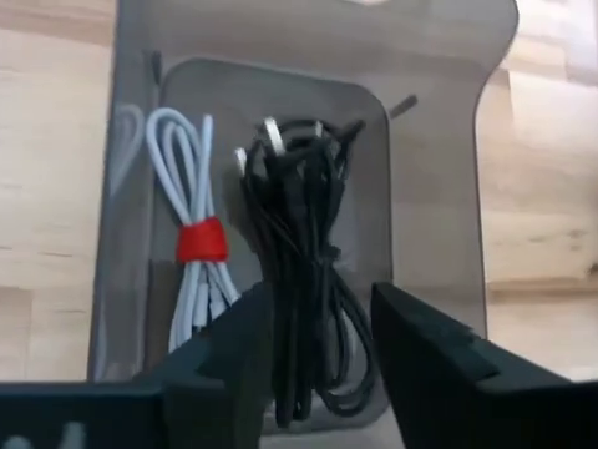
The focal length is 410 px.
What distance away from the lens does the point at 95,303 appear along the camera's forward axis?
6.76 inches

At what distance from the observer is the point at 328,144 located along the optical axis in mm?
181

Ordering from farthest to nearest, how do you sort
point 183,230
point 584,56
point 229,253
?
point 584,56, point 229,253, point 183,230

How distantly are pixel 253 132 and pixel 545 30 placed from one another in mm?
230

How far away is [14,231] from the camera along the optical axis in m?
0.167

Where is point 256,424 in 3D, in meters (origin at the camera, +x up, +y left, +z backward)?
(-0.040, 0.009, -0.080)

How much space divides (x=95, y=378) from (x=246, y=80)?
0.156 m

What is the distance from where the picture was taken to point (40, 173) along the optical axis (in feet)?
0.570

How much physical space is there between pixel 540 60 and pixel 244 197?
0.234m

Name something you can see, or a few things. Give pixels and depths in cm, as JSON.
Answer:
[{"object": "grey tray", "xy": [440, 162], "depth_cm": 23.5}]

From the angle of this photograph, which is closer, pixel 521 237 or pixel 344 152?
pixel 344 152

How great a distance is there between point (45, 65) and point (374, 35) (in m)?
0.174

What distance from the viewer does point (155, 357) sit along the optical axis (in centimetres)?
17.4

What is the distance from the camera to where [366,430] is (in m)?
0.199

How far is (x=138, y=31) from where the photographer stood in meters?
0.198

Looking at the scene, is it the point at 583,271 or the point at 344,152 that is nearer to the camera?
the point at 344,152

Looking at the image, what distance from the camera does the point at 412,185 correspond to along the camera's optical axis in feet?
0.747

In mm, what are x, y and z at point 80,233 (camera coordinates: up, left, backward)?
(-4, 96, -175)
